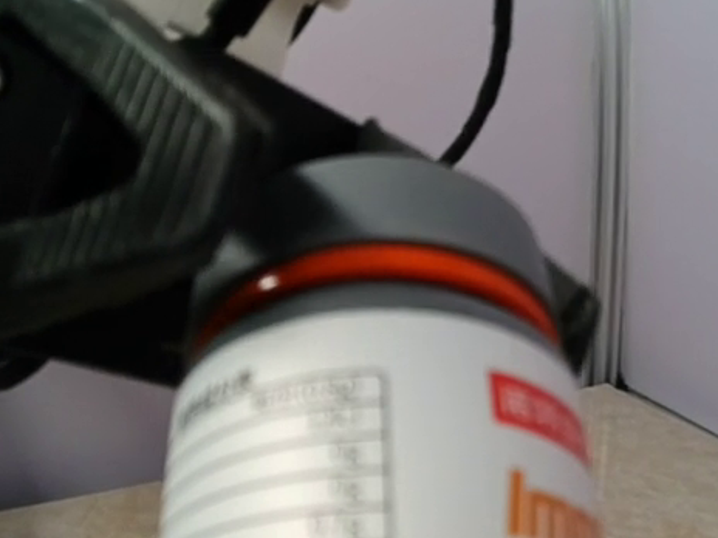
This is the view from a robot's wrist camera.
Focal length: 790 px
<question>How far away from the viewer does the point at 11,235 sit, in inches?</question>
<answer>3.9 inches</answer>
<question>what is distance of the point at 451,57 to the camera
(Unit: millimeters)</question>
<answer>821 millimeters</answer>
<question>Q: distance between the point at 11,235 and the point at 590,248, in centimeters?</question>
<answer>91.0 centimeters</answer>
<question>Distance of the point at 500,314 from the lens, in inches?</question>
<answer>3.3 inches</answer>
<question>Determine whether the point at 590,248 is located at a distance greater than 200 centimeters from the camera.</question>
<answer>No</answer>
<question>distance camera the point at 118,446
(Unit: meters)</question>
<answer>0.751 meters</answer>
